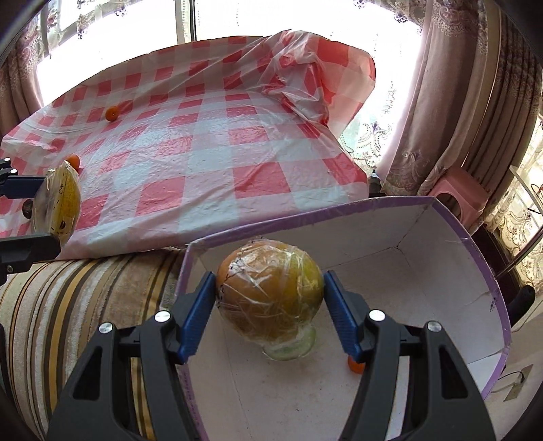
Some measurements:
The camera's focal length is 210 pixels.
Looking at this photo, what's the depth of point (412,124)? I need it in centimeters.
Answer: It's about 72.7 cm away.
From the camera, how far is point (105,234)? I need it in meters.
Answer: Point (105,234) sits about 0.167 m away.
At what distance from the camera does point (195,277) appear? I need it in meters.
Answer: About 0.163 m.
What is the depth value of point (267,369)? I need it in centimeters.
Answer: Approximately 19.1 cm.
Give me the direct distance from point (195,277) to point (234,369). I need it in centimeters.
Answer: Looks like 12.2 cm.
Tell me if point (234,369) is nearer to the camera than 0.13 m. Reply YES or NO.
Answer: NO
